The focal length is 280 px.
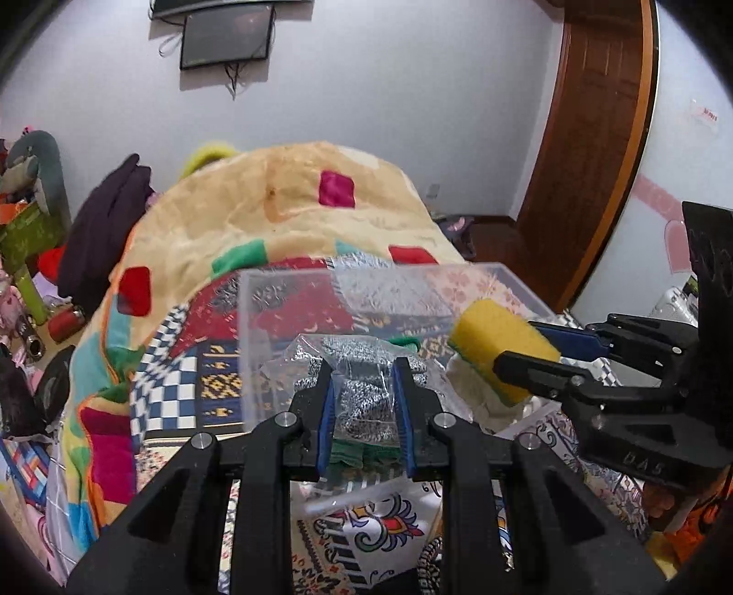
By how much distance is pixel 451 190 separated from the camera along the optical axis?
1742 millimetres

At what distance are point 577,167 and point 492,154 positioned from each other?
2.067 feet

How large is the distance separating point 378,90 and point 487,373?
1474mm

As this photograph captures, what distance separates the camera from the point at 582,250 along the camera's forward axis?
1.462 m

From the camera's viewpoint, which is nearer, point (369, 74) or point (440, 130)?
point (369, 74)

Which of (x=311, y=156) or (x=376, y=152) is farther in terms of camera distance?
(x=376, y=152)

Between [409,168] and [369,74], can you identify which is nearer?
[369,74]

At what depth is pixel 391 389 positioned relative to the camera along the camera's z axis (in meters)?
0.118

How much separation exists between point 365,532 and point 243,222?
1.744 ft

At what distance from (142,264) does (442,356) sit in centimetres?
51.4

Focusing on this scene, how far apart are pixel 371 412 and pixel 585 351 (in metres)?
0.128

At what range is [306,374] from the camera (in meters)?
0.115

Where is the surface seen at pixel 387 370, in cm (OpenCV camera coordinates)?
(0.9, 3.4, 12.2)

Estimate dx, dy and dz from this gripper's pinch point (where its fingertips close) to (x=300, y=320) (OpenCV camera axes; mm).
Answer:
(-59, -13, 115)

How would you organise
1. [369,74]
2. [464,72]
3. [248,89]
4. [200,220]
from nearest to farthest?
[200,220], [248,89], [369,74], [464,72]

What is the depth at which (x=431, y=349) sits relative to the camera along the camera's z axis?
26.1cm

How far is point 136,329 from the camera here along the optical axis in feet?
1.143

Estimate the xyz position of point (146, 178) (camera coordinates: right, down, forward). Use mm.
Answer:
(-604, -320, 545)

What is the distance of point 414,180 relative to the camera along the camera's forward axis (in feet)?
5.242

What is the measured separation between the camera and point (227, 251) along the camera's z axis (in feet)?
1.441

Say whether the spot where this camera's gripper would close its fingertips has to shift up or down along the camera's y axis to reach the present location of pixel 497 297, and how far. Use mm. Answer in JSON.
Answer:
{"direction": "up", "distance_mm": 33}

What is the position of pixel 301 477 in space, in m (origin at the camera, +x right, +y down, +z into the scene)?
(-0.018, 0.051, 0.066)

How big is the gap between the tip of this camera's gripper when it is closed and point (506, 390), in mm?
81

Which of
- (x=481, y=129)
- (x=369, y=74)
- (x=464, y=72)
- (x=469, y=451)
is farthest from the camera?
(x=481, y=129)

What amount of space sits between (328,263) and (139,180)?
0.619 meters

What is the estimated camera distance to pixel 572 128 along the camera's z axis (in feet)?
4.245

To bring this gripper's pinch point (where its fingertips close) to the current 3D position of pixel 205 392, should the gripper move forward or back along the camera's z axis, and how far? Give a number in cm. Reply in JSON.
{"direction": "forward", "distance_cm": 5.4}
